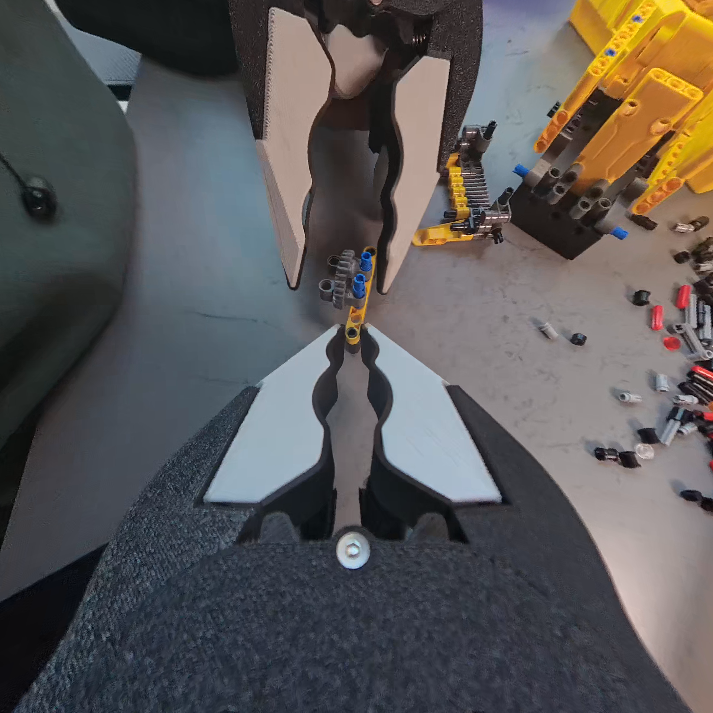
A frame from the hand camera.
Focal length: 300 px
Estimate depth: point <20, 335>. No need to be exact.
0.13 m

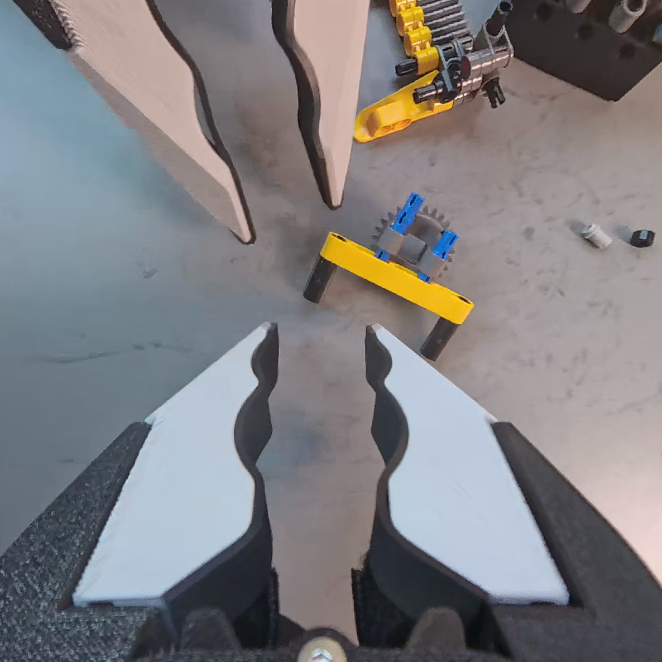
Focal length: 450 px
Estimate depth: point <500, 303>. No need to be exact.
0.18 m

